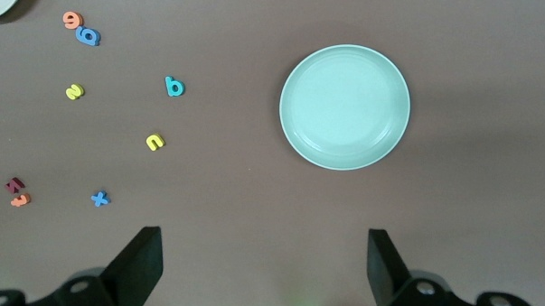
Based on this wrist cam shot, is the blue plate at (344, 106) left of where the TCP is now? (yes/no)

No

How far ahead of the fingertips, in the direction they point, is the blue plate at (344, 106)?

15.5 inches

